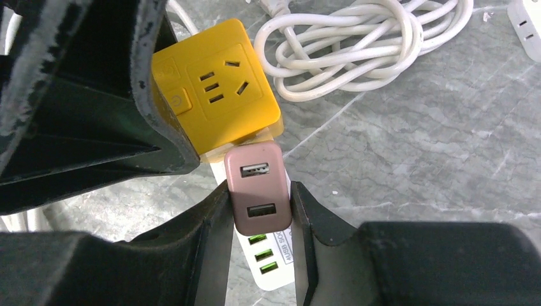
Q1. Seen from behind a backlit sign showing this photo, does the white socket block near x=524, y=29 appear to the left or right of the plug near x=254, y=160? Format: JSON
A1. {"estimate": "left"}

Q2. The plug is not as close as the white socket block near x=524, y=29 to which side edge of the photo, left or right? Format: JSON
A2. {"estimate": "right"}

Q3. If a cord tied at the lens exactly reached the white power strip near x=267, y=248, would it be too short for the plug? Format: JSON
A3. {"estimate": "no"}

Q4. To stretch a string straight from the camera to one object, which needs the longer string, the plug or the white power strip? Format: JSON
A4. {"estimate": "the white power strip"}

